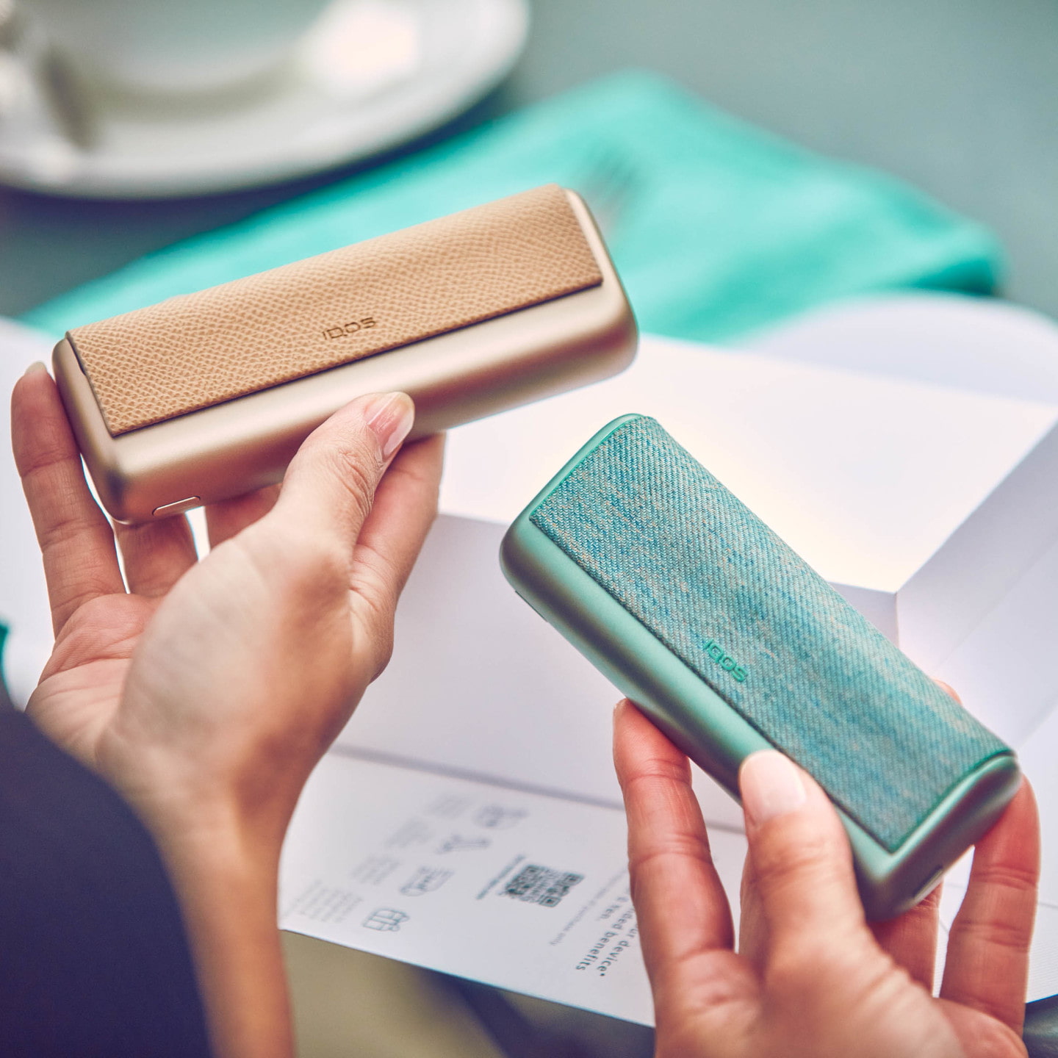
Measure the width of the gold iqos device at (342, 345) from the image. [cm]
Something like 4.0 cm.

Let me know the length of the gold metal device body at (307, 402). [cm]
Roughly 11.3 cm.

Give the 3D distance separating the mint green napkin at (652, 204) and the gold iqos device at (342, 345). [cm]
I get 22.3 cm.

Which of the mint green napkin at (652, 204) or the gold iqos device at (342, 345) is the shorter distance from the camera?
Pretty sure it's the gold iqos device.

